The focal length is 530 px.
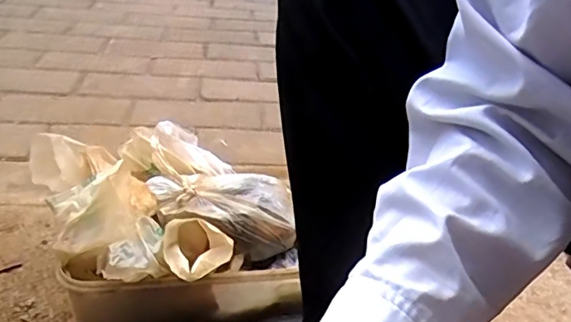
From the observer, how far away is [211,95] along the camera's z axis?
1205mm

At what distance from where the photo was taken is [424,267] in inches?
11.60

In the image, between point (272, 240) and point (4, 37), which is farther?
point (4, 37)

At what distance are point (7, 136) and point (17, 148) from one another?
2.25 inches

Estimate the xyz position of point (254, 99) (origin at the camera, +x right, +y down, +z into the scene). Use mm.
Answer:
(-71, -141, 1202)

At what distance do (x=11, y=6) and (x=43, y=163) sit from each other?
3.856 feet

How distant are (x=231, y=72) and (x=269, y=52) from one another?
0.17m

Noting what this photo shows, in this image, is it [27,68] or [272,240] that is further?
[27,68]

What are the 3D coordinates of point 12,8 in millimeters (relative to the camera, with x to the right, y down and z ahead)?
(-815, -454, 1571)

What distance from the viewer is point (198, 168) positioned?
73.6cm

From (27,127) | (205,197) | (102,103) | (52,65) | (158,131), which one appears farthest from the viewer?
(52,65)

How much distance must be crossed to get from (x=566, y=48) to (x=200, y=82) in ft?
3.41

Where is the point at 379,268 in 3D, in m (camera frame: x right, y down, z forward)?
(0.054, 0.062, 0.303)

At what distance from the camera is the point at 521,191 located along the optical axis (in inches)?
12.18

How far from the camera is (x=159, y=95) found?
1202 millimetres

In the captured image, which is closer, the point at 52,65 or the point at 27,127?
the point at 27,127

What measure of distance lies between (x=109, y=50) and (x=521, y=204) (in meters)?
1.25

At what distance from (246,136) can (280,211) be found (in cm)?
41.5

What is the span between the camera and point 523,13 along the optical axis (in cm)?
29.9

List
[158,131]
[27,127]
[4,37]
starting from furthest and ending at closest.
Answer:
[4,37], [27,127], [158,131]

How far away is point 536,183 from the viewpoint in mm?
308

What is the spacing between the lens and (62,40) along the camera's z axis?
4.583ft

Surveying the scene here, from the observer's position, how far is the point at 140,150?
2.340ft
